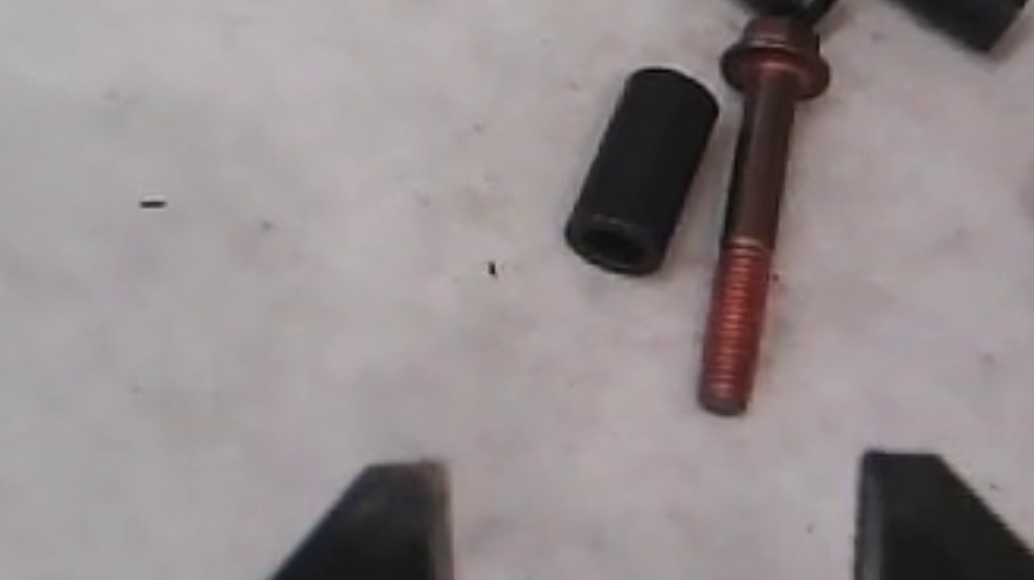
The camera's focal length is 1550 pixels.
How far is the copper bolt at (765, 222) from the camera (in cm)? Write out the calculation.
Physical size ~ 6.5 cm
Edges: (755, 379), (780, 20)
Size in pixels = sqrt((780 - 755)**2 + (379 - 20)**2) = 360 px
Distance from the camera = focal length * physical size / size in pixels = 1550 * 6.5 / 360 = 28.0 cm
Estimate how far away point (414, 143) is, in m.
0.270
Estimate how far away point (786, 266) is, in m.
0.274
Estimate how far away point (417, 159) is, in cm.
26.8
